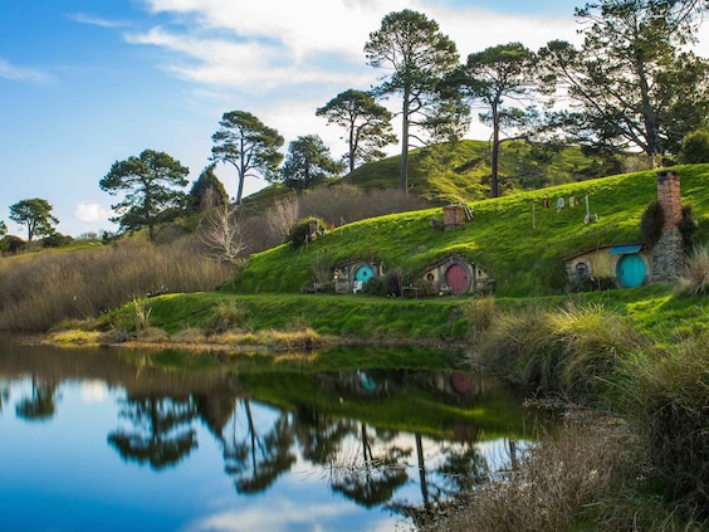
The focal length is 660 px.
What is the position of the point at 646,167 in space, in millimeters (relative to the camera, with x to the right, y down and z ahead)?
(19664, -6602, 42966)

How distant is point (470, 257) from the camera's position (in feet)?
111

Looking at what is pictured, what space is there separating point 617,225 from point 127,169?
57.4 metres

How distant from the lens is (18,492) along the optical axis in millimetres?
13068

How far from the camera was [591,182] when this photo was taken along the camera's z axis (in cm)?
3758

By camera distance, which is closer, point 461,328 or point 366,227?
point 461,328

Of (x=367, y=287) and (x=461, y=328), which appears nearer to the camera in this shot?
(x=461, y=328)

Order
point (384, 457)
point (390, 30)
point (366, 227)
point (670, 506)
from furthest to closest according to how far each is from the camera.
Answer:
point (390, 30), point (366, 227), point (384, 457), point (670, 506)

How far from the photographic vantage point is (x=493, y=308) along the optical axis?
959 inches

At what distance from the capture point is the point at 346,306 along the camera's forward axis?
33.7m

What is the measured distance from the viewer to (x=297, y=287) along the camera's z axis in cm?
4256

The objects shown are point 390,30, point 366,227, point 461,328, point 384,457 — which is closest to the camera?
point 384,457

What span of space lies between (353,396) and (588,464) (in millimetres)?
11330

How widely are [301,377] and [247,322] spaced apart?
14.3 m

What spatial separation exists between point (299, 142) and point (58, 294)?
35.7 meters

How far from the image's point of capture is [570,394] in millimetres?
14231

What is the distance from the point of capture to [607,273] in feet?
87.3

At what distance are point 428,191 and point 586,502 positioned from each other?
194 feet

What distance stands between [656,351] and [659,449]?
322 cm

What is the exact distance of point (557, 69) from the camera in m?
49.2

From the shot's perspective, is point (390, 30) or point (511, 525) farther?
point (390, 30)

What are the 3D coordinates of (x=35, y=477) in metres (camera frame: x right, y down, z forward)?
(-6.45, 4.28, 14.08)

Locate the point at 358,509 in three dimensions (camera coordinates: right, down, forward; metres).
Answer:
(0.08, 3.67, 10.08)
